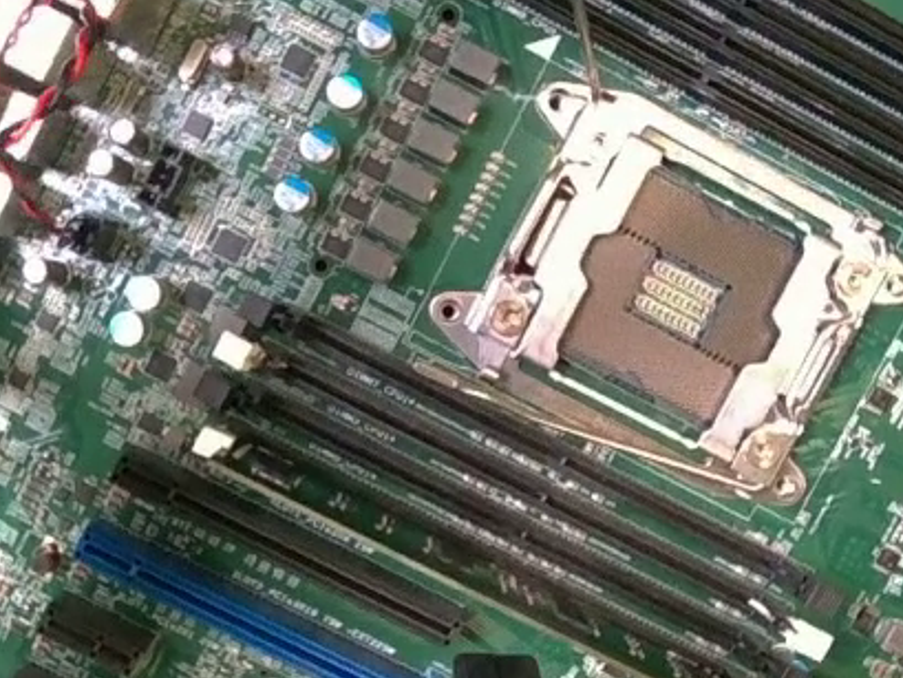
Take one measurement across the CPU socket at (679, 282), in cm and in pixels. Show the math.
Physical span ~ 7.9 cm
Edges: (597, 439), (749, 150)
Span in pixels = sqrt((749 - 597)**2 + (439 - 150)**2) = 327 px
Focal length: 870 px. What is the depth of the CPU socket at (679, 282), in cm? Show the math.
Depth = focal length * physical span / span in pixels = 870 * 7.9 / 327 = 21.0 cm
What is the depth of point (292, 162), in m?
0.208
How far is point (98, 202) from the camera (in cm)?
20.7
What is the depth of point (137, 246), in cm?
20.9
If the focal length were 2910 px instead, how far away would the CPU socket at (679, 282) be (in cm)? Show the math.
Depth = focal length * physical span / span in pixels = 2910 * 7.9 / 327 = 70.3 cm
